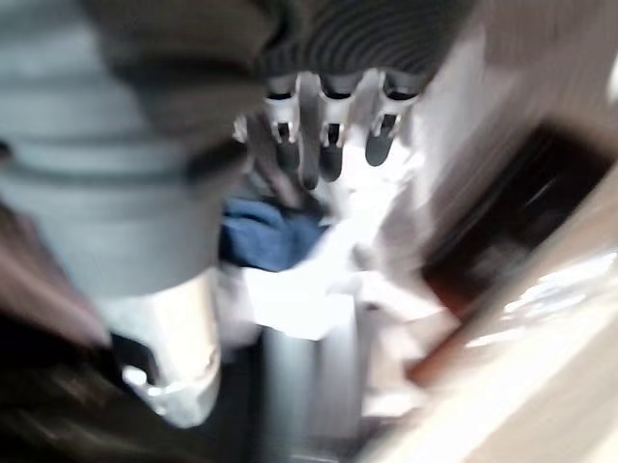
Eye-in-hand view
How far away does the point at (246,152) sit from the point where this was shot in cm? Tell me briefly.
Estimated at 7 cm.
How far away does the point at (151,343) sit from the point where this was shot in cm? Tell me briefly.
Estimated at 8 cm.
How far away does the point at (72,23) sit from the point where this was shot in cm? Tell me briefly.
Estimated at 4 cm.
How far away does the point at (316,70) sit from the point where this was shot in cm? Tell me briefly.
Estimated at 7 cm.
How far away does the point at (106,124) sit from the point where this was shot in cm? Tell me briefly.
Estimated at 5 cm.
